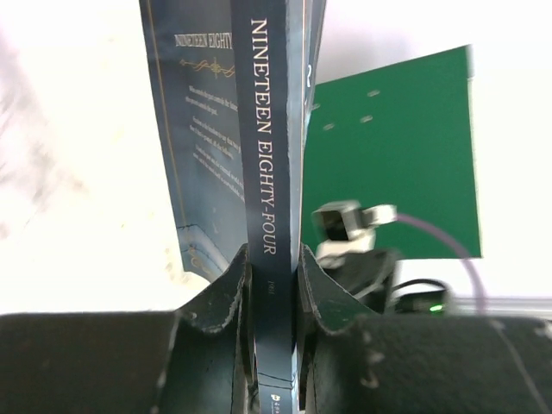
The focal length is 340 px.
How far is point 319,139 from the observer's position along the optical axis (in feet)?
1.622

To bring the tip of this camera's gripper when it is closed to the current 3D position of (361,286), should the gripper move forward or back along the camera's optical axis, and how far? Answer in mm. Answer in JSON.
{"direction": "forward", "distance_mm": 139}

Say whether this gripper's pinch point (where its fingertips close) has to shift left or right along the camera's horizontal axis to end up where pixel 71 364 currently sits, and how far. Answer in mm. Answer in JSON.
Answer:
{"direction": "left", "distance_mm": 18}

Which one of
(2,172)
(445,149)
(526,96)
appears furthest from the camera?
(526,96)

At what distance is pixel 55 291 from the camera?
0.824 ft

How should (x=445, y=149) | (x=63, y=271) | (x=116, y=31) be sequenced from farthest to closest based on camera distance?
(x=445, y=149) → (x=116, y=31) → (x=63, y=271)

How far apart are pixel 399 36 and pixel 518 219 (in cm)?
39.5

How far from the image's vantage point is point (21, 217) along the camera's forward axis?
23.6 centimetres

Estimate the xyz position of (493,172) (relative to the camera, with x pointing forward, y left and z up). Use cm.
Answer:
(58.6, -37.2, 6.3)

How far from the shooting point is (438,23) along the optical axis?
500 millimetres

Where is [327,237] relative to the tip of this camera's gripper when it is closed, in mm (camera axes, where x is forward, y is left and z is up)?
(238, -55, -15)

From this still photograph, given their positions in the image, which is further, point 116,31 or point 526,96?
point 526,96

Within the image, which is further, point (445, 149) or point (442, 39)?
point (442, 39)

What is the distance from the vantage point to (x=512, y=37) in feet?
1.586

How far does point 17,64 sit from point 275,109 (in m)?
0.260

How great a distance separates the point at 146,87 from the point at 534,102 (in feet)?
1.835

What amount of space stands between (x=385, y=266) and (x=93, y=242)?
25.3 centimetres

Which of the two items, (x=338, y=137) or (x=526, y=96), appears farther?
(x=526, y=96)

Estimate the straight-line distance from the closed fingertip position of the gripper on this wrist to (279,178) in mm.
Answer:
62

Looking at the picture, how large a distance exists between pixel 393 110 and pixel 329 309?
41.9 cm

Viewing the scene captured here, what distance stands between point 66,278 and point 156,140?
165 mm

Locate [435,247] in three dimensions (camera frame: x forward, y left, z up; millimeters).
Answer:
(497, -229, -59)

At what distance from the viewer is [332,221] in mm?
375

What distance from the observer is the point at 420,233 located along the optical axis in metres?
0.496

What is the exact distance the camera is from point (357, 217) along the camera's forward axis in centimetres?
36.7

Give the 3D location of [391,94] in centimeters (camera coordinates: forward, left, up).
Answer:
(43.6, -14.3, 14.8)

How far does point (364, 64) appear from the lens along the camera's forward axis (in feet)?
1.834
